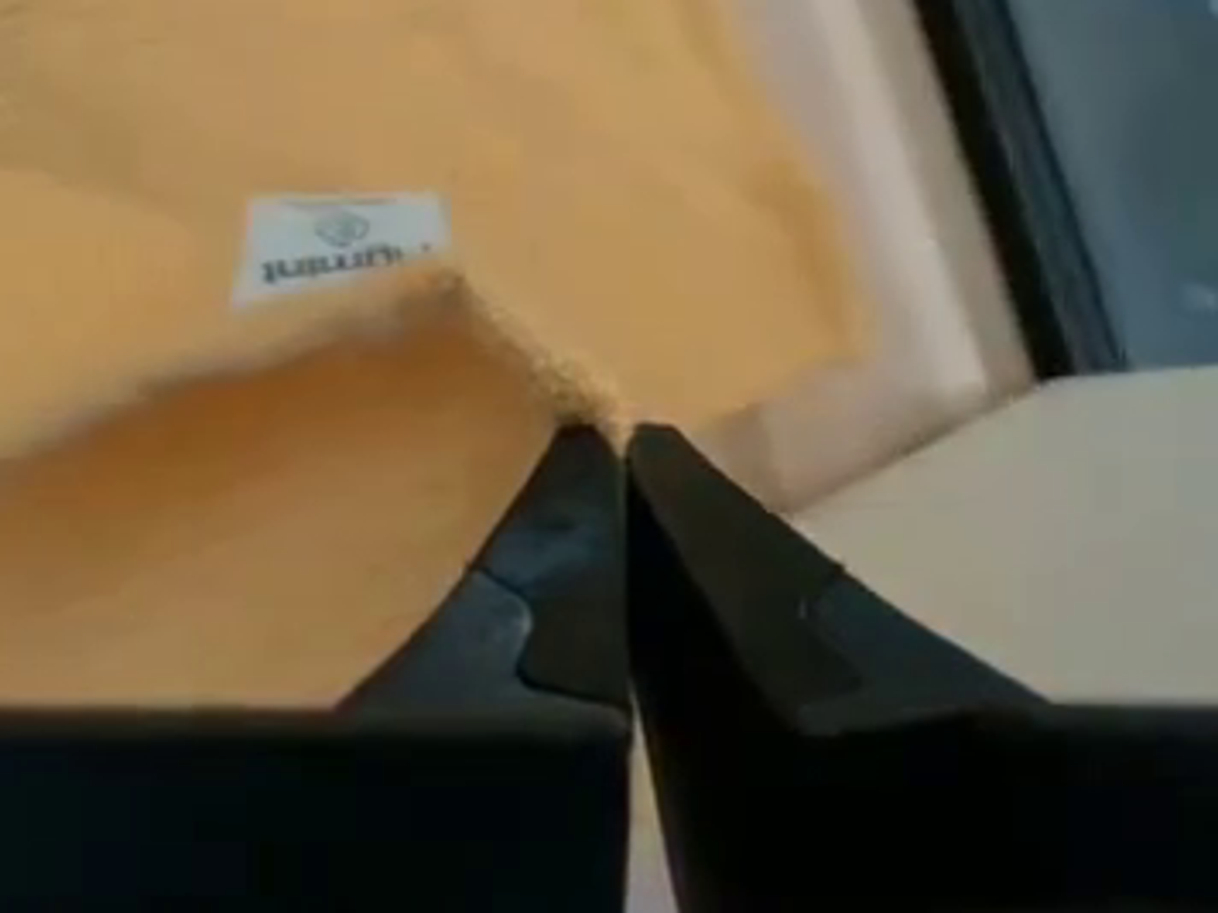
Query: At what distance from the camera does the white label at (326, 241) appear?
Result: 30.2 centimetres
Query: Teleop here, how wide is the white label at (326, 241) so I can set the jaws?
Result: 2.5 centimetres
